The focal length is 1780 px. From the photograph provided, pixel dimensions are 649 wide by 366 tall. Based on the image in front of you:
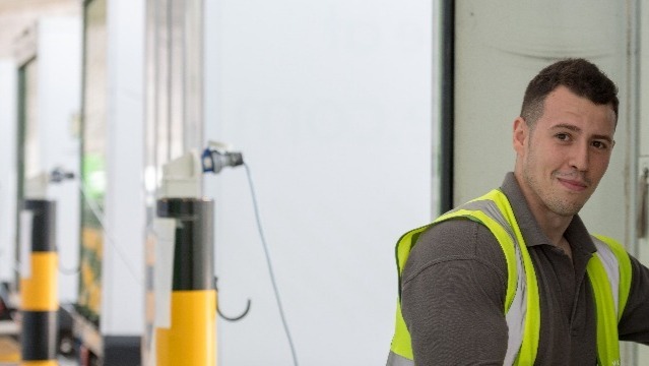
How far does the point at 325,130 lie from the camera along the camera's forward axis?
222 inches

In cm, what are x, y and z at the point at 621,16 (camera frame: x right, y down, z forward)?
(63, -35, 377)

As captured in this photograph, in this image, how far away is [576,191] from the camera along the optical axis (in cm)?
255

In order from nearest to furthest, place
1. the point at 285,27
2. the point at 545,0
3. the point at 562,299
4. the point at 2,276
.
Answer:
1. the point at 562,299
2. the point at 545,0
3. the point at 285,27
4. the point at 2,276

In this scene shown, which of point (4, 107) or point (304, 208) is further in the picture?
point (4, 107)

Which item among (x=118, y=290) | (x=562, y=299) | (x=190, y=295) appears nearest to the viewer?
(x=562, y=299)

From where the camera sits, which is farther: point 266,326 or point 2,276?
point 2,276

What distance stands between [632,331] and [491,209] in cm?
50

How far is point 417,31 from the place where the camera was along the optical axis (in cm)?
531

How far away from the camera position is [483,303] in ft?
7.43

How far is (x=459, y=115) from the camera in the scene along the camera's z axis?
4.07 meters

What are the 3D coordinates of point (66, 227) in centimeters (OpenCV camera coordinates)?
(-203, 35, 1400)

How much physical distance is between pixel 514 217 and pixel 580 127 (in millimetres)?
160

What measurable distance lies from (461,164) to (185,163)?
124 centimetres

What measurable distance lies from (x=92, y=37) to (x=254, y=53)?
16.4 ft

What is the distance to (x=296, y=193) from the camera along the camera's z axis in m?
5.82

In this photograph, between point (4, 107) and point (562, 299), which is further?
point (4, 107)

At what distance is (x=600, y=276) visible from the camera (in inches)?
108

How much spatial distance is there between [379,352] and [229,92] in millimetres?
1119

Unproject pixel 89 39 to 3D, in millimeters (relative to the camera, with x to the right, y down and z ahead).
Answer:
(-1446, -886, 10957)

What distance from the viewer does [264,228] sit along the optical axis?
235 inches

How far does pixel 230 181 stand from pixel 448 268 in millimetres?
3870

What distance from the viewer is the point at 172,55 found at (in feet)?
22.6
